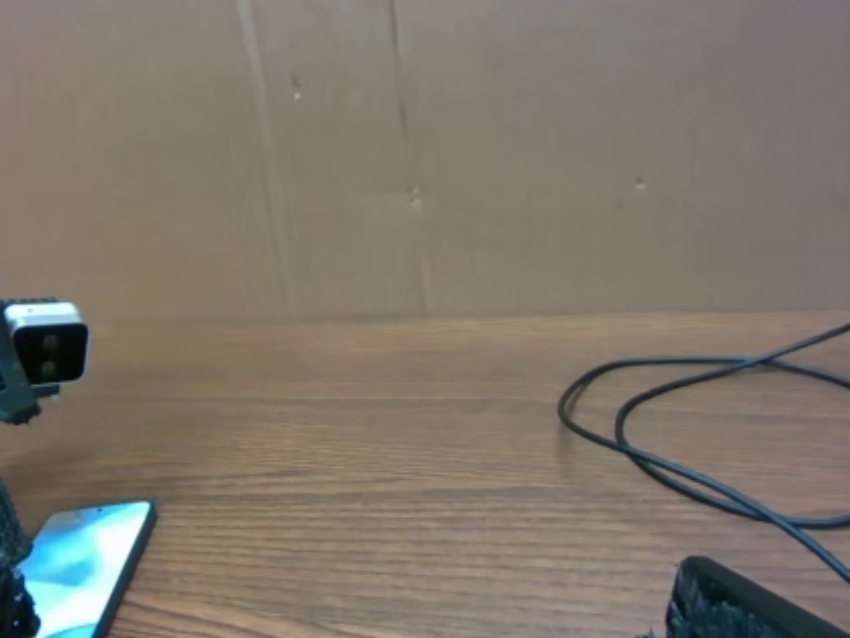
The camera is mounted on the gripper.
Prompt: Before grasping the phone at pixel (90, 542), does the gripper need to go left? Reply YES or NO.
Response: YES

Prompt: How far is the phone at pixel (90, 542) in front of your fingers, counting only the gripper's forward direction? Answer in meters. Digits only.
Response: 0.244

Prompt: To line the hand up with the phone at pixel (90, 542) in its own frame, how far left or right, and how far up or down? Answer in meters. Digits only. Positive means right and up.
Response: -0.160, -0.206

